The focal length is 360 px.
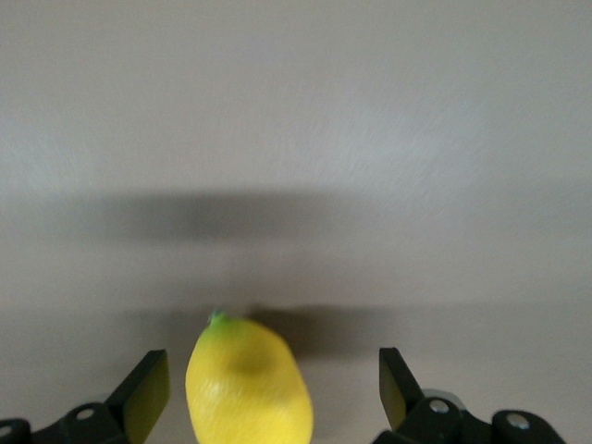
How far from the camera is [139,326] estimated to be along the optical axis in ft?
0.702

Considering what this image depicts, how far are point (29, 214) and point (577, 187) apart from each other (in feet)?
1.033

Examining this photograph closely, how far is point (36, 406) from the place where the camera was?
22.1cm

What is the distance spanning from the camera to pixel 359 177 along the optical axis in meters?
0.201

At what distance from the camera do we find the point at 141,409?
123 millimetres

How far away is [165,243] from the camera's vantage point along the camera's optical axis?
0.208m

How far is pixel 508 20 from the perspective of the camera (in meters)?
0.190

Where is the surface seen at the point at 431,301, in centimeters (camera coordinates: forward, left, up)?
(20.7, -7.7, -4.5)

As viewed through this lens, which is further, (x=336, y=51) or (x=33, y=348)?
(x=33, y=348)

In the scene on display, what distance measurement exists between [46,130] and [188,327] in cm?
14.0

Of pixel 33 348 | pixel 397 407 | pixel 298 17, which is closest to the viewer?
pixel 397 407

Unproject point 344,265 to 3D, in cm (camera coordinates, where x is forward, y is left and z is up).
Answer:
(20.7, -2.7, -2.4)

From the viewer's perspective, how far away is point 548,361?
0.687 feet

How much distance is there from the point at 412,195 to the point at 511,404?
14.1cm

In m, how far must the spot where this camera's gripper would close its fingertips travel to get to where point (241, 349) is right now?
0.017

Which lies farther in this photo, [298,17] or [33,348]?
[33,348]

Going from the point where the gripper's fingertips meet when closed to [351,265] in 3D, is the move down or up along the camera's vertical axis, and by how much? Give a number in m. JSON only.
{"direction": "up", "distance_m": 0.036}

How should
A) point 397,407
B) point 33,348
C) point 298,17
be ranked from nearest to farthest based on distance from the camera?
point 397,407 → point 298,17 → point 33,348

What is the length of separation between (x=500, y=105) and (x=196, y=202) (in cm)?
17.8

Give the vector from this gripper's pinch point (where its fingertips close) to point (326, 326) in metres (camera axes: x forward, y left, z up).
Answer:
(0.047, -0.027, -0.001)

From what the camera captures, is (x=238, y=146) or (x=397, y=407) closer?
(x=397, y=407)

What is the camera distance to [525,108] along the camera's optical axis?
0.194m

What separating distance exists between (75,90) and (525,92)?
0.820 feet

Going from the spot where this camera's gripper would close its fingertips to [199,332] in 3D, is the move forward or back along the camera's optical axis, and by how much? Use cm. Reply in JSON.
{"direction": "forward", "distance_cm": 5.0}

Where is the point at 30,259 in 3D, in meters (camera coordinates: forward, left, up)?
(0.211, 0.159, -0.021)

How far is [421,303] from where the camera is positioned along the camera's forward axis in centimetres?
20.8

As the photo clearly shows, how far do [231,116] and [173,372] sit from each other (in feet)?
0.513
